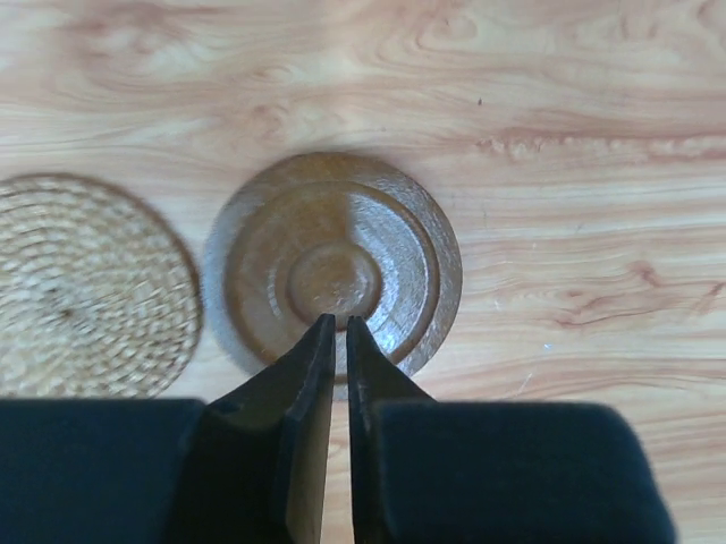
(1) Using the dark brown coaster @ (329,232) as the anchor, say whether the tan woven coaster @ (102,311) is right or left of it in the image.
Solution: left
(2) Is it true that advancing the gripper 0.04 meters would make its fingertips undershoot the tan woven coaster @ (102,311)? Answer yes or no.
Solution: no
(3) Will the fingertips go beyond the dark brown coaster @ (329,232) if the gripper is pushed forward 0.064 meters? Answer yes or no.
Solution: yes
